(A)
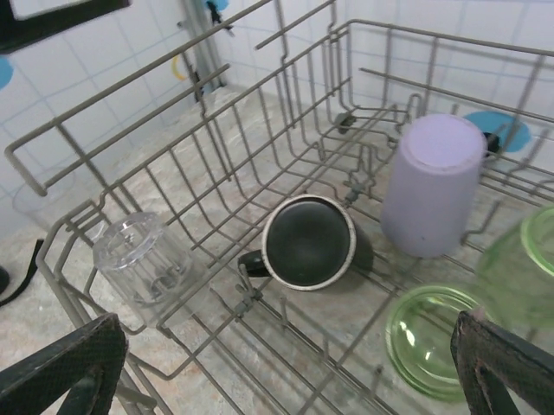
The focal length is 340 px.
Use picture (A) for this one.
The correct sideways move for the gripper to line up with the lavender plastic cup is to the right.
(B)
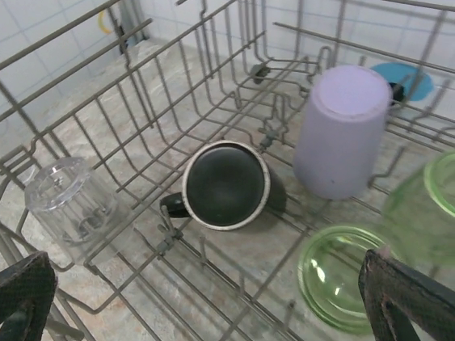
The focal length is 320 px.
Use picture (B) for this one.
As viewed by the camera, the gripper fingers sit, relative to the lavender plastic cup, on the left.
